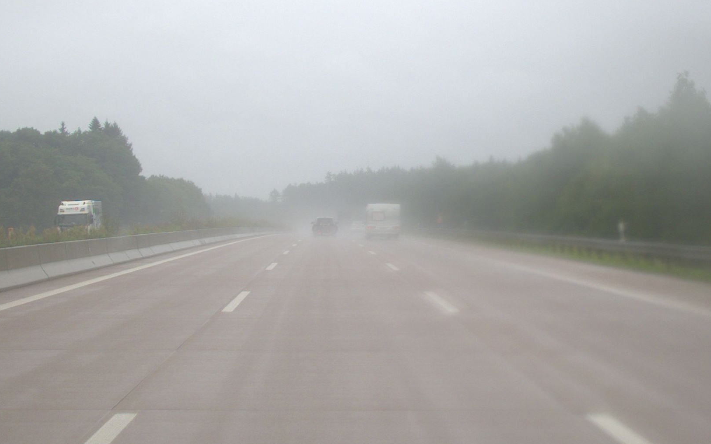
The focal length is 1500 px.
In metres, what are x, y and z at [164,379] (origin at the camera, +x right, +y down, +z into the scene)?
(-1.75, 1.43, 13.74)

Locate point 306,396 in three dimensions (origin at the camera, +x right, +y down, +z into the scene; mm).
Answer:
(-411, 1460, 12637)

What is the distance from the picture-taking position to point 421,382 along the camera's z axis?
13.5 m

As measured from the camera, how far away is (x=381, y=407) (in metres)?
11.8

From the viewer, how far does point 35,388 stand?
12653 millimetres

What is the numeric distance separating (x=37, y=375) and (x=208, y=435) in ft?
13.5

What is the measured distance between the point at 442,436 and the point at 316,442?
0.96 meters

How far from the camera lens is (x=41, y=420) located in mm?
10835

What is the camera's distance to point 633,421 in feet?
35.2

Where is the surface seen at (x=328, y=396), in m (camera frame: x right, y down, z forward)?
(-0.22, 1.45, 12.51)

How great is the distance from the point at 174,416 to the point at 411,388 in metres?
2.71

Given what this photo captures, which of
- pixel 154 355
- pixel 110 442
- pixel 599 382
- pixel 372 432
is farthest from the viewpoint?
pixel 154 355

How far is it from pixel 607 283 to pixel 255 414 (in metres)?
22.5

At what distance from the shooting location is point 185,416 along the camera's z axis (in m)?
11.2

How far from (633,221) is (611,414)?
36.2 meters

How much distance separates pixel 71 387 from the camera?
1301 cm

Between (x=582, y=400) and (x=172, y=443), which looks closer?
(x=172, y=443)

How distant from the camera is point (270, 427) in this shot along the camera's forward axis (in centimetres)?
1075

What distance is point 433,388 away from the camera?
13283mm

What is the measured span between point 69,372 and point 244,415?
3.55 m

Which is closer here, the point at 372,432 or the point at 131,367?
the point at 372,432

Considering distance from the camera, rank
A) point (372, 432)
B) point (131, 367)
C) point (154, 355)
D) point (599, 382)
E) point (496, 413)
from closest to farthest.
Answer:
1. point (372, 432)
2. point (496, 413)
3. point (599, 382)
4. point (131, 367)
5. point (154, 355)

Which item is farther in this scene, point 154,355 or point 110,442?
point 154,355
